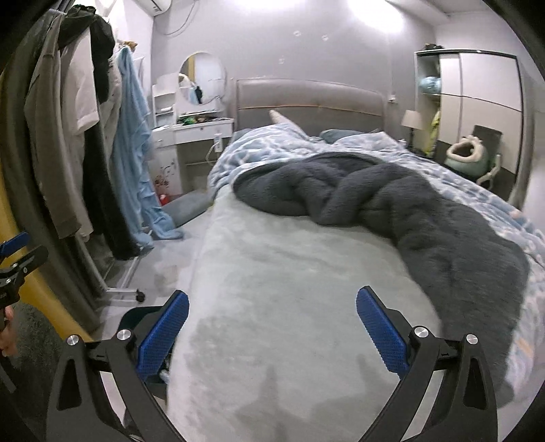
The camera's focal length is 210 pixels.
Tell me the distance from the viewpoint to the bin located at [136, 314]. (in millimeters)
Answer:
451 mm
camera to pixel [280, 321] distance pls
(in millimeters)
Answer:
271 mm
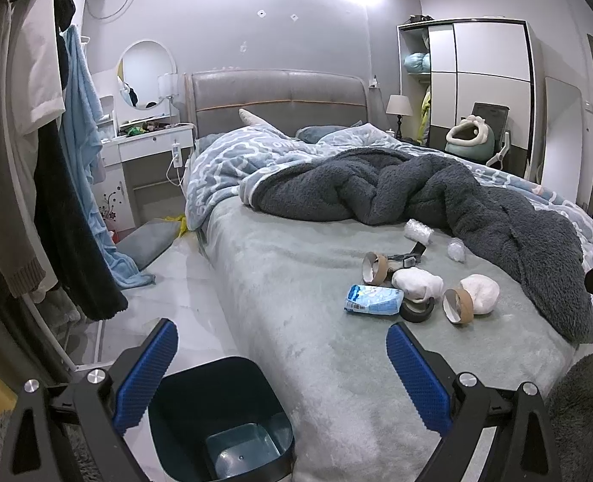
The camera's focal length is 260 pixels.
Tell me the distance from the viewpoint to the dark teal bin located at [219, 427]. (in millimeters)
Answer:
504 mm
camera to pixel [362, 69] distance pls
(in millimeters)
Answer:
2074 mm
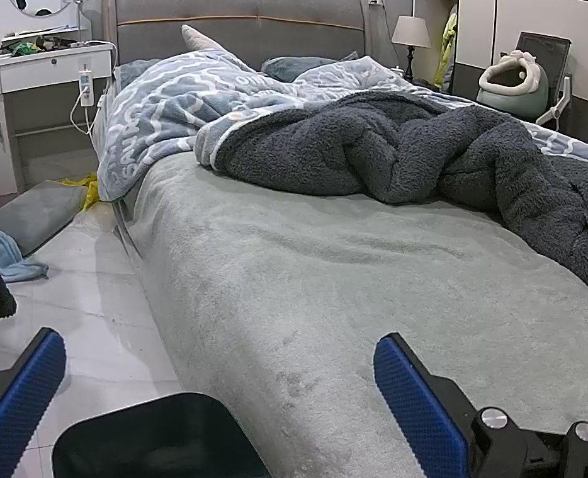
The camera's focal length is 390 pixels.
Tell me the distance from the viewpoint to pixel [187, 357]. (in millimeters)
Answer:
559 mm
camera to pixel [327, 433] distance pls
(in millimeters)
Answer:
276 mm
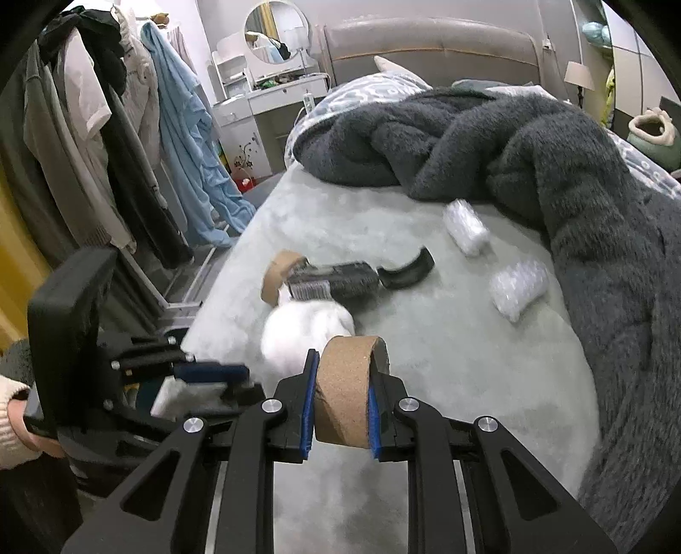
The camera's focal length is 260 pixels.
Tell me the distance from the viewpoint to the blanket located at [531, 149]. (in millimeters)
Answer:
173 mm
camera to pixel [421, 266] distance pls
(in millimeters)
Answer:
230 mm
